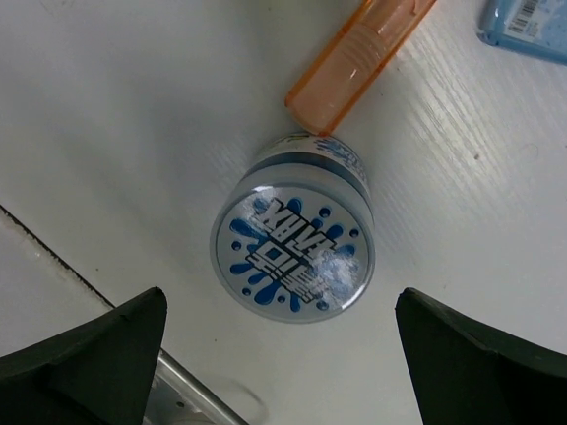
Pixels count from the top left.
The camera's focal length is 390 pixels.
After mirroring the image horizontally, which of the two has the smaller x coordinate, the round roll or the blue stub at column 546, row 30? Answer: the blue stub
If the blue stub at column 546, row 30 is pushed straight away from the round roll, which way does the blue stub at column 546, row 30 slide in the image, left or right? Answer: right
